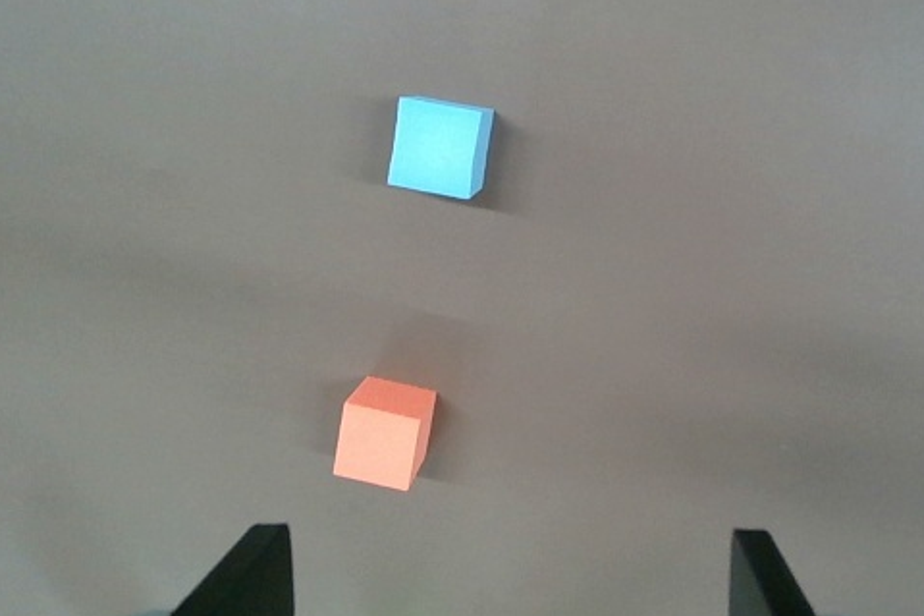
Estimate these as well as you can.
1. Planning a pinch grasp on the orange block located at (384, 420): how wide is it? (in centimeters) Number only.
6.6
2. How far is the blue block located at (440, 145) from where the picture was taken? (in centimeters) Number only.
51.4
